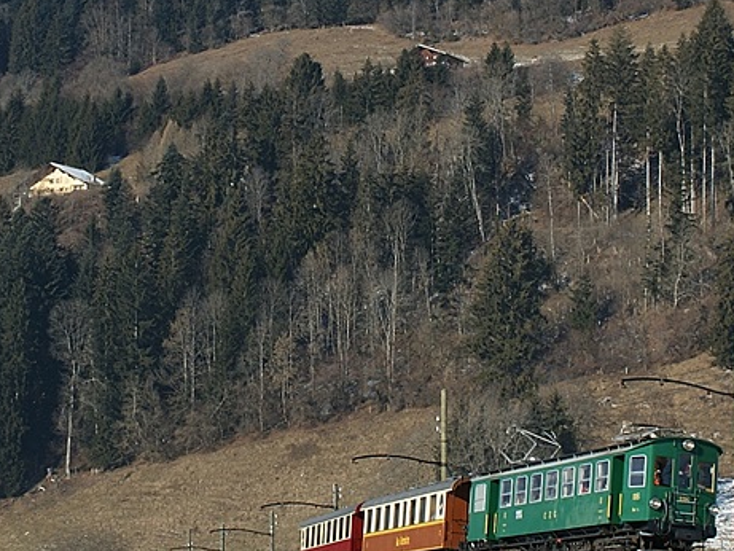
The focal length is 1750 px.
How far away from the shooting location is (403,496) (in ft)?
194

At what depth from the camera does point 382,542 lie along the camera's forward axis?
197 feet

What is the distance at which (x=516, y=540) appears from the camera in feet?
168

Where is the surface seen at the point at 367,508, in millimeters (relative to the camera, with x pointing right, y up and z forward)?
(-22, -8313, 62566)

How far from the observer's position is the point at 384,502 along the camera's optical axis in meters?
60.9

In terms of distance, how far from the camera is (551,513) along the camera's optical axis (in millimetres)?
48877

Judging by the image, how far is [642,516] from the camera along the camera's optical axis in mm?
45776

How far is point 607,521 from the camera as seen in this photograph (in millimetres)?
46335

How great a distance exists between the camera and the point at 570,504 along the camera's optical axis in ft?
158

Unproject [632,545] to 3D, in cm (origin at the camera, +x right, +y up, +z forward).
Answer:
(694, -706, 4636)

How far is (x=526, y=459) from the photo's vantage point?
2266 inches
